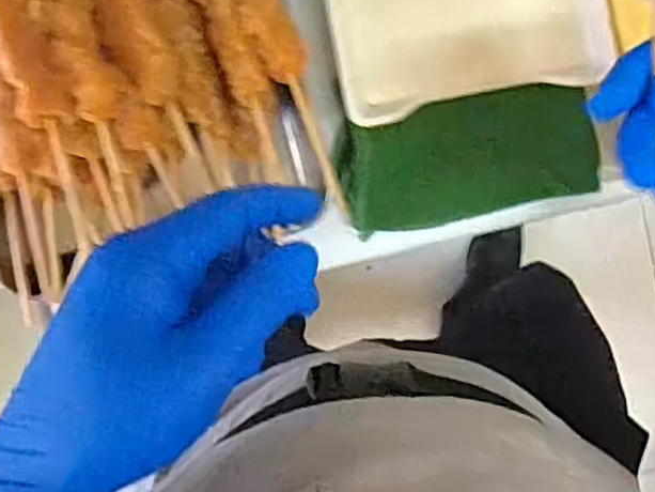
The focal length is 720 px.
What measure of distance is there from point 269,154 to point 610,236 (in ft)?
4.019

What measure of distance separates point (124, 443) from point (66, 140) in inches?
7.24

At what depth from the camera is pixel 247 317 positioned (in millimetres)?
279

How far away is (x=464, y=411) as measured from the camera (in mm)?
343

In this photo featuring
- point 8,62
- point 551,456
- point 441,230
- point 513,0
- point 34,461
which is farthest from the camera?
point 441,230

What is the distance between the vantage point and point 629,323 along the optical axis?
1495 millimetres

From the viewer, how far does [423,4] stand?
43.3cm

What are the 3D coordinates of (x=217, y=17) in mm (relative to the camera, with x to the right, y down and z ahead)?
(-60, -126, 400)

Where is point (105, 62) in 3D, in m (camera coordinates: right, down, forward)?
(-0.112, -0.095, 0.381)

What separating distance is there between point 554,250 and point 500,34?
1.132 meters

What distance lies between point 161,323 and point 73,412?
0.039 m

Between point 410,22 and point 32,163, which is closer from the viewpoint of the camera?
point 32,163

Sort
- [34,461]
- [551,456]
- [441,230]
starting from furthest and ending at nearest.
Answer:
[441,230] → [551,456] → [34,461]

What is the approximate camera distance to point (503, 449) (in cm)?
32.7

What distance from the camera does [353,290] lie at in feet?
4.577

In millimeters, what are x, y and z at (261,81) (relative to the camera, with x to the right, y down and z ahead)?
(-35, -90, 394)

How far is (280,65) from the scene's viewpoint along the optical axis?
39.4 cm

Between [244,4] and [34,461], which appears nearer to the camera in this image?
[34,461]

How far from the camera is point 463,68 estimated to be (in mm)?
432

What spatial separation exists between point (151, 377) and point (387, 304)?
1150mm

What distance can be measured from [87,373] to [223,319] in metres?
0.048

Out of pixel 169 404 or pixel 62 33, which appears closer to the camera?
pixel 169 404

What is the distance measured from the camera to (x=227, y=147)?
1.412 feet
